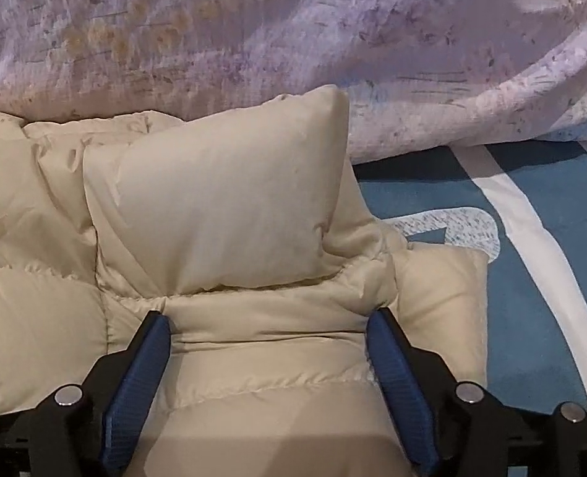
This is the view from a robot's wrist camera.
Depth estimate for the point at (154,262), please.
About 104 mm
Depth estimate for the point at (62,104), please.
About 125 mm
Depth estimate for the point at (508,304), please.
About 137 mm
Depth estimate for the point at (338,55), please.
About 130 mm
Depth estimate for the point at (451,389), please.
About 77 mm
